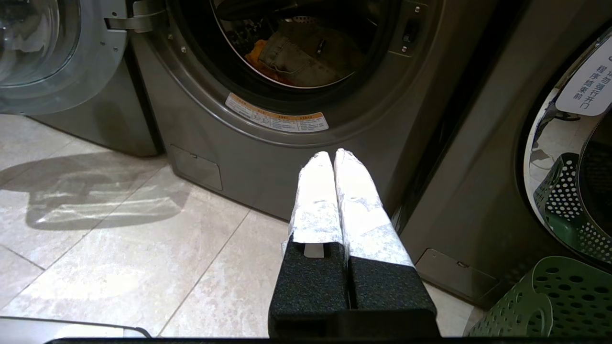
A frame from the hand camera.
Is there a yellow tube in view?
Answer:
No
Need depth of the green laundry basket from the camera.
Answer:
599 millimeters
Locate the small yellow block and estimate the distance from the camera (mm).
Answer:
No small yellow block in view
